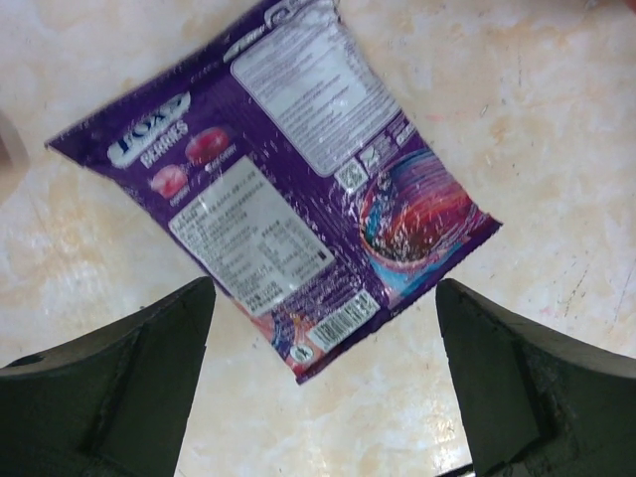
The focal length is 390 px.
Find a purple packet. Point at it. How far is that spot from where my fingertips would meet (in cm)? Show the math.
Where the fingertips would meet: at (325, 289), depth ≈ 14.9 cm
Purple packet: at (270, 153), depth ≈ 16.2 cm
Ahead = object depth − fingertip depth = 16.2 − 14.9 = 1.3 cm
Right of the fingertips ≈ -2.3 cm
Down from the fingertips ≈ -5.5 cm
Straight-line distance = √(ahead² + right² + down²) = √(1.3² + (-2.3)² + (-5.5)²) = 6.1 cm
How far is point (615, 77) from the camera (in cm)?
22.5
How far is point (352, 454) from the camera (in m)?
0.24
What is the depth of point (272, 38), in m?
0.16
